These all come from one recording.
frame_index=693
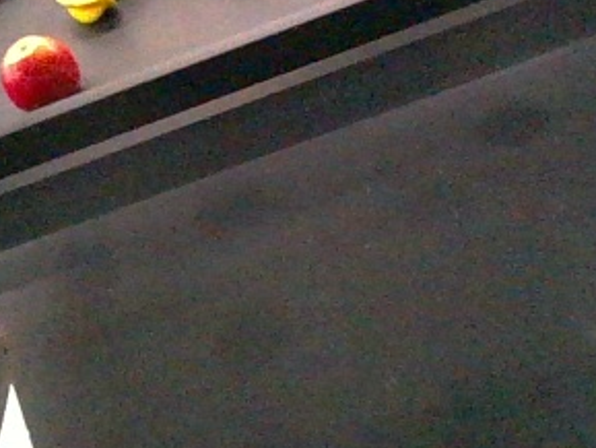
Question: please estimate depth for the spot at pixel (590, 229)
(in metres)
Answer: About 0.646 metres.

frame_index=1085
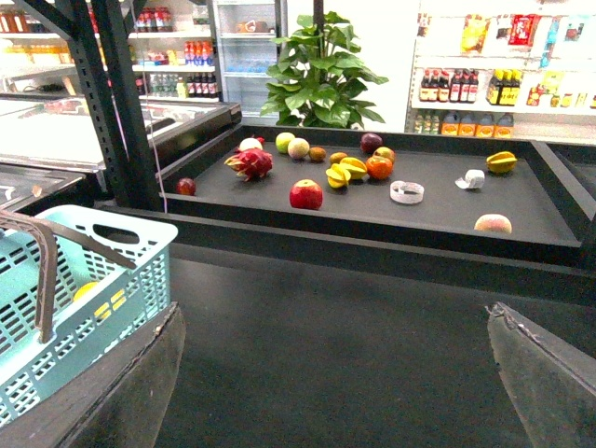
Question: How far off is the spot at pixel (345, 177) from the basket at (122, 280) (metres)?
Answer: It comes to 0.806 metres.

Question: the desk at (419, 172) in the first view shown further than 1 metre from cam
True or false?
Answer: false

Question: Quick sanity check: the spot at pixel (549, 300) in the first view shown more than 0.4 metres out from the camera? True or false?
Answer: true

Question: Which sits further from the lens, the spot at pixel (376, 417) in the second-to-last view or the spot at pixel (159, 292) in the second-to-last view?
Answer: The spot at pixel (159, 292) in the second-to-last view is the farther one.

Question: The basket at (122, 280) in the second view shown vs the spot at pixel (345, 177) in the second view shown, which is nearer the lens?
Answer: Looks like the basket at (122, 280) in the second view shown.

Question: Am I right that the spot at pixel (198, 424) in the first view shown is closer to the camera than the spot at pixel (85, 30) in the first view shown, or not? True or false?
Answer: true

